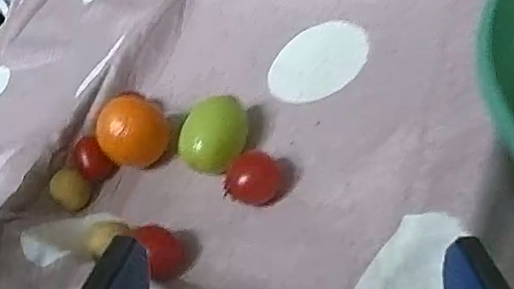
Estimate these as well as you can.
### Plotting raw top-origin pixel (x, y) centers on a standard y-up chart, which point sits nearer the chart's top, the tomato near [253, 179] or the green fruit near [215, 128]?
The tomato

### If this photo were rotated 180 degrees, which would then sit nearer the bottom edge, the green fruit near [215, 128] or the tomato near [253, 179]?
The green fruit

